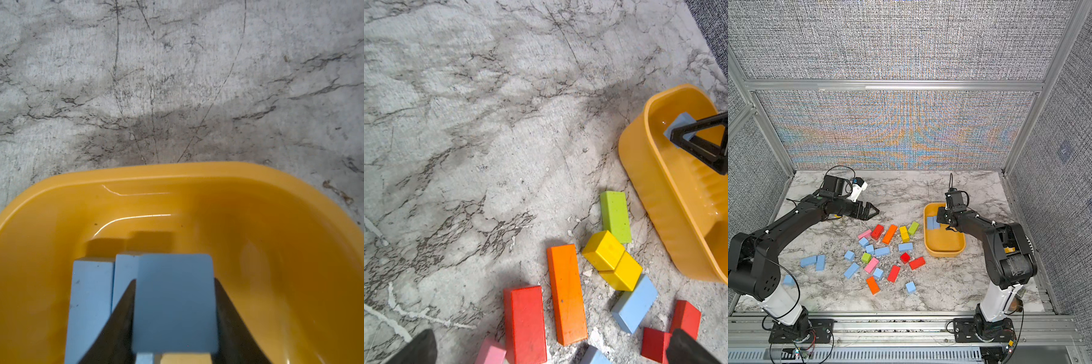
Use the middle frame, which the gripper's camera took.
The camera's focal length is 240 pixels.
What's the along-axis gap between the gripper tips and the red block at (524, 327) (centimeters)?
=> 6.8cm
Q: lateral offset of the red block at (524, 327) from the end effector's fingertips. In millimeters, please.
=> 19mm to the left
